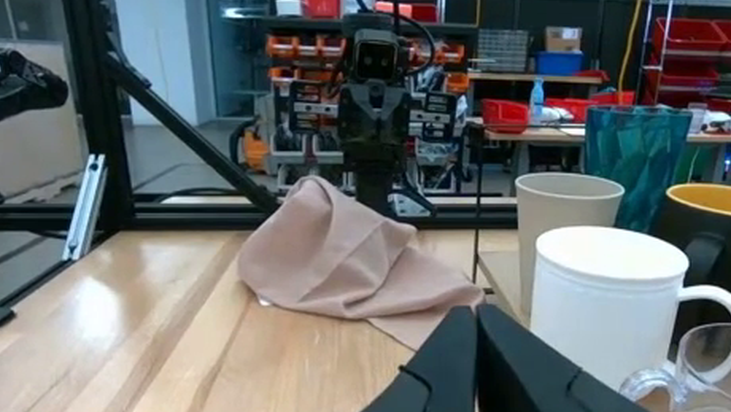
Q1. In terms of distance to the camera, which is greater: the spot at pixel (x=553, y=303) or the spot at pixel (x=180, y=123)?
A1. spot at pixel (x=180, y=123)

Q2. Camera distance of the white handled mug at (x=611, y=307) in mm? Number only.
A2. 251

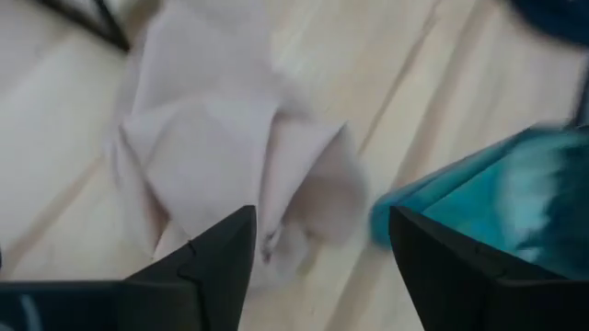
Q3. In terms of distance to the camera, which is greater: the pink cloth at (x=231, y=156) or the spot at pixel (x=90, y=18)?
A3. spot at pixel (x=90, y=18)

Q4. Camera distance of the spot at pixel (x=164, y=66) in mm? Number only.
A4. 274

